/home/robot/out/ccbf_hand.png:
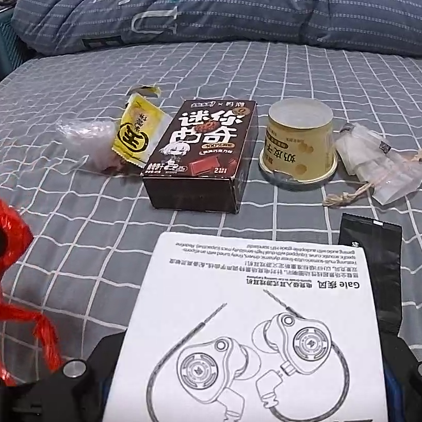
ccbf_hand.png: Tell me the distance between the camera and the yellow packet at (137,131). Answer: 349 mm
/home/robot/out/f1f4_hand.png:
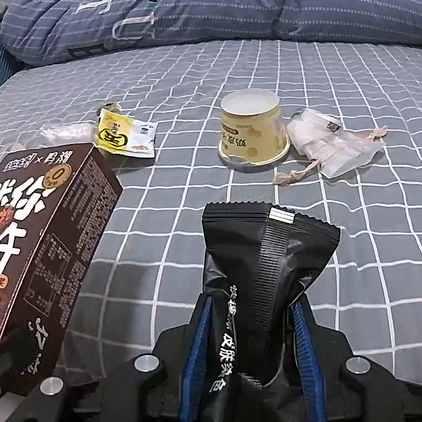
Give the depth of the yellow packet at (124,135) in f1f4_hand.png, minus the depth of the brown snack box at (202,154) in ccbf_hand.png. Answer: 92 mm
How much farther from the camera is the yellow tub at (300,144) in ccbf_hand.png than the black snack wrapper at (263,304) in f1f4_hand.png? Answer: 185 mm
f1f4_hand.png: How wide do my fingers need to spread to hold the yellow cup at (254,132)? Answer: 70 mm
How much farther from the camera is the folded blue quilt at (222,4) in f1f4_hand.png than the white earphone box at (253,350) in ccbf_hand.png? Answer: 610 mm
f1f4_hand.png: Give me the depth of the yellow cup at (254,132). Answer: 326 mm
